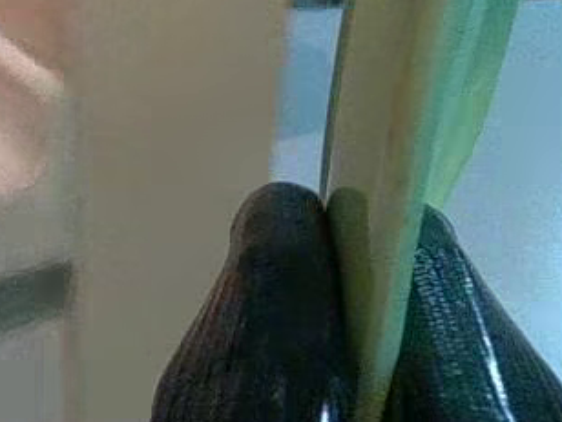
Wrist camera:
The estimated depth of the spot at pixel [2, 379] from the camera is 29.3 centimeters.
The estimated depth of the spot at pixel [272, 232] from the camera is 7.4 centimeters.
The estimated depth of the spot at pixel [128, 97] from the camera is 26.4 centimeters.
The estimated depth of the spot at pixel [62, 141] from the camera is 26.8 centimeters.
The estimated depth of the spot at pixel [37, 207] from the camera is 25.7 centimeters.
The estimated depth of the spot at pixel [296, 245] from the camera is 7.2 centimeters.
